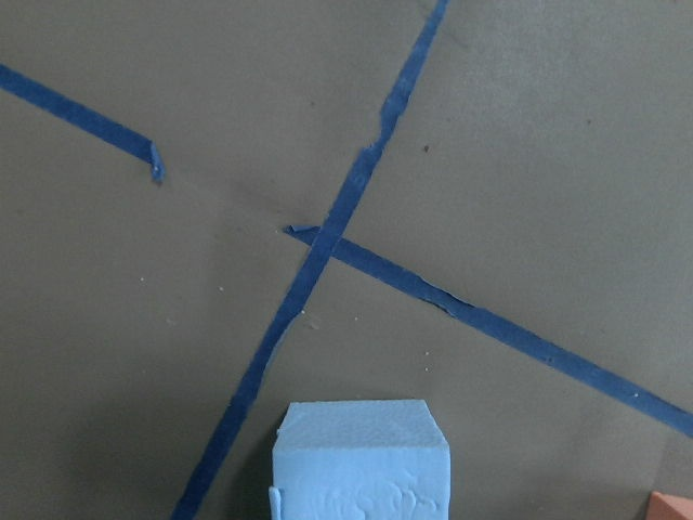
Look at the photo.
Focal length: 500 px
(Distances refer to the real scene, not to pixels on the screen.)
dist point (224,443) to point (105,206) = 0.12 m.
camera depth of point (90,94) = 0.22 m.
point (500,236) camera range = 0.22 m.
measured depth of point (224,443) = 0.22 m.
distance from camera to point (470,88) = 0.22 m.
